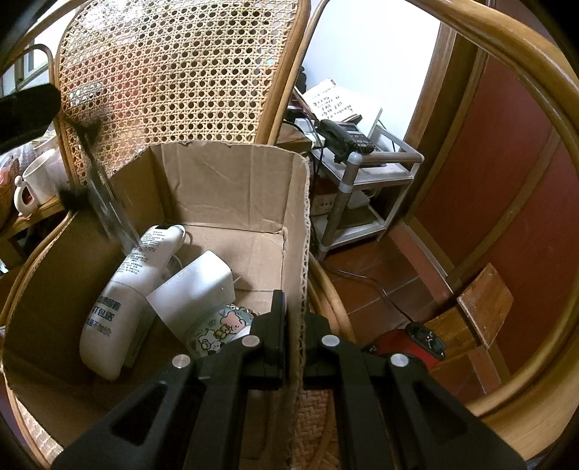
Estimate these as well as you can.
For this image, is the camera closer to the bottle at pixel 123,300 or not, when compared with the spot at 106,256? Yes
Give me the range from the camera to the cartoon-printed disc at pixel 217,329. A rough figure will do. About 14 centimeters from the camera.
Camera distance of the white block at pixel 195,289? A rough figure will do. Its depth is about 14 centimeters.
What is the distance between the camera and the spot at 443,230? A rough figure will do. Approximately 82 centimeters.
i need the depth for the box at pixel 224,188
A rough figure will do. Approximately 22 centimeters.
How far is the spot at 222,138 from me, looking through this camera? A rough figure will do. Around 25 centimeters.
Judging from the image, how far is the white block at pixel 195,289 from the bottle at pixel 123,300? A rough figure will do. Roughly 6 centimeters.
